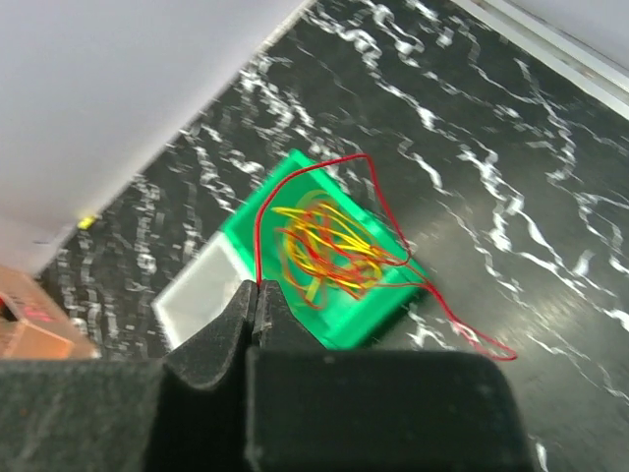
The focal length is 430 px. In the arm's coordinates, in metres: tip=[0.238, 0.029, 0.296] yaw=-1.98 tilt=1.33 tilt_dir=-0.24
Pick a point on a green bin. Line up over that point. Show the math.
Green bin: at (335, 329)
Spot straight below the gripper: (454, 367)
Gap right in the picture ≈ -0.089 m
Gap up in the picture ≈ 0.036 m
Picture right, in the arm's axes = (cos(yaw), sin(yaw)) = (cos(-1.98), sin(-1.98)) = (-0.398, -0.917)
Picture up, in the arm's axes = (-sin(yaw), cos(yaw)) = (0.917, -0.398)
Move = gap right × picture right + gap up × picture up = -0.089 × (-0.398, -0.917) + 0.036 × (0.917, -0.398) = (0.068, 0.067) m
Target = tip + move = (0.238, 0.029) + (0.068, 0.067) = (0.306, 0.096) m
Distance to move = √(0.068² + 0.067²) = 0.095 m
Lined up before moving (within 0.02 m)? 0.095 ≥ 0.02, so no
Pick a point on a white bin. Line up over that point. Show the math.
White bin: at (193, 300)
Spot straight below the gripper: (454, 367)
Gap right in the picture ≈ -0.270 m
Gap up in the picture ≈ 0.091 m
Picture right, in the arm's axes = (cos(yaw), sin(yaw)) = (cos(-1.98), sin(-1.98)) = (-0.398, -0.917)
Picture up, in the arm's axes = (-sin(yaw), cos(yaw)) = (0.917, -0.398)
Move = gap right × picture right + gap up × picture up = -0.270 × (-0.398, -0.917) + 0.091 × (0.917, -0.398) = (0.191, 0.211) m
Target = tip + move = (0.238, 0.029) + (0.191, 0.211) = (0.429, 0.240) m
Distance to move = √(0.191² + 0.211²) = 0.285 m
Lined up before moving (within 0.02 m)? 0.285 ≥ 0.02, so no
